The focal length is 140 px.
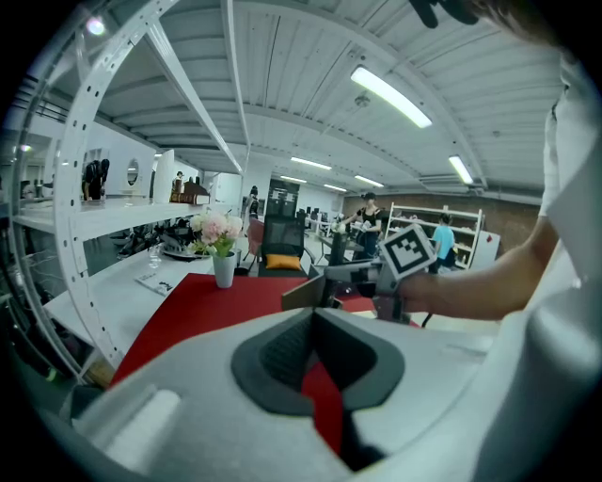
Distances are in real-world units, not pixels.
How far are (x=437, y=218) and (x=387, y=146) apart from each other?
8.682 feet

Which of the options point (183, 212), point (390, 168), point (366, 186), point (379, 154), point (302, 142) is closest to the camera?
point (183, 212)

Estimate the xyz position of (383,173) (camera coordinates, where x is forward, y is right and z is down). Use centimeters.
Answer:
(419.1, 254.0, -220.6)

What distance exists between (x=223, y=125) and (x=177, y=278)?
1508mm

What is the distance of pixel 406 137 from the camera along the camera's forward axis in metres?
2.062

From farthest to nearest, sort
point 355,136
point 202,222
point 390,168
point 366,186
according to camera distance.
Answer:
point 366,186, point 390,168, point 355,136, point 202,222

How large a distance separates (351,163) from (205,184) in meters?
4.001

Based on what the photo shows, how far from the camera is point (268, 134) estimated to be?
2974 millimetres

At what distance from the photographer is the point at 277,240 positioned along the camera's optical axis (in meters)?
1.550

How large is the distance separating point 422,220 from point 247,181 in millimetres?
5878

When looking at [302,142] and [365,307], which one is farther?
[302,142]

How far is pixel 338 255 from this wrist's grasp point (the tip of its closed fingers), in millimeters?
184

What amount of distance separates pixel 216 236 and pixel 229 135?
1735mm

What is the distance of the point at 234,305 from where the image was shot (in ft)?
1.264

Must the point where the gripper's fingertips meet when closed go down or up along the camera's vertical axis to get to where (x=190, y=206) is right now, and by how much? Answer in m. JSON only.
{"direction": "up", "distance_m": 0.197}

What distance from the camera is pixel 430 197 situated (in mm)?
3696

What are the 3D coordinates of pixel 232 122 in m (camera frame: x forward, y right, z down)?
(1.071, -0.735, -1.151)

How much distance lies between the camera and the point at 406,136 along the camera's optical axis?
2.032 meters

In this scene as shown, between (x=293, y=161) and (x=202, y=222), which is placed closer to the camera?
(x=202, y=222)

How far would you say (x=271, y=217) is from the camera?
156.1 centimetres

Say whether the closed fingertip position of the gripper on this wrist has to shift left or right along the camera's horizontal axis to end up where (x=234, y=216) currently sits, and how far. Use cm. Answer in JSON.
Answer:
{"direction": "left", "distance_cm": 21.3}

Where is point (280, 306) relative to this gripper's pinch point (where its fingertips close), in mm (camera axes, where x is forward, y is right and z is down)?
(317, -93, 162)

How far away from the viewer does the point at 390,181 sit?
14.598 feet

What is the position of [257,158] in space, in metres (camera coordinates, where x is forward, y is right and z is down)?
(4.355, -1.725, -2.782)

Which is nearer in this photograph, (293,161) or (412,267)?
(412,267)

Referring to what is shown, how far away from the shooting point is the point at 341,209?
4.910m

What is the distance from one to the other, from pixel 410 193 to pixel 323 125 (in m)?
3.911
